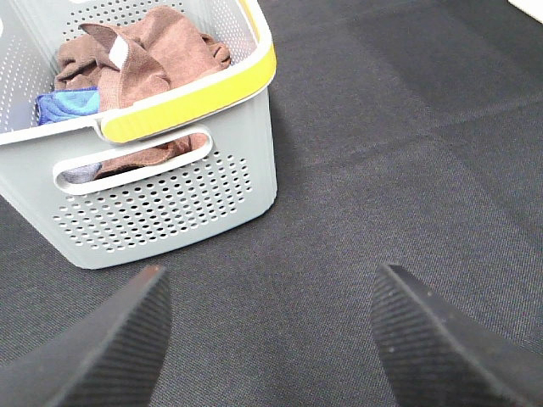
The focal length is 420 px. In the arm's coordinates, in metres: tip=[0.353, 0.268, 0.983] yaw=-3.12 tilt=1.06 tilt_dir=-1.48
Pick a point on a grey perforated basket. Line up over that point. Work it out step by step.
Grey perforated basket: at (170, 208)
Where the gripper would land: below the image
Gap right in the image ~ -0.109 m
Gap up in the image ~ 0.174 m
Image right, in the arm's axes = (cos(yaw), sin(yaw)) = (cos(-3.12), sin(-3.12)) = (-1.000, -0.022)
Image up, in the arm's axes = (-sin(yaw), cos(yaw)) = (0.022, -1.000)
Move = gap right * image right + gap up * image up = -0.109 * (-1.000, -0.022) + 0.174 * (0.022, -1.000) = (0.113, -0.172) m
New position = tip + move = (0.353, 0.268) + (0.113, -0.172) = (0.466, 0.096) m
Distance to move = sqrt(0.113**2 + (-0.172)**2) = 0.206 m
Lined up before moving (within 0.02 m)? 0.206 >= 0.02, so no
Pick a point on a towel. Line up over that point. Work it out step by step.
Towel: at (140, 51)
Where the gripper would land: below the image
Gap right in the image ~ -0.164 m
Gap up in the image ~ 0.375 m
Image right, in the arm's axes = (cos(yaw), sin(yaw)) = (cos(-3.12), sin(-3.12)) = (-1.000, -0.022)
Image up, in the arm's axes = (-sin(yaw), cos(yaw)) = (0.022, -1.000)
Move = gap right * image right + gap up * image up = -0.164 * (-1.000, -0.022) + 0.375 * (0.022, -1.000) = (0.172, -0.371) m
New position = tip + move = (0.353, 0.268) + (0.172, -0.371) = (0.525, -0.103) m
Distance to move = sqrt(0.172**2 + (-0.371)**2) = 0.409 m
Lined up before moving (within 0.02 m)? 0.409 >= 0.02, so no
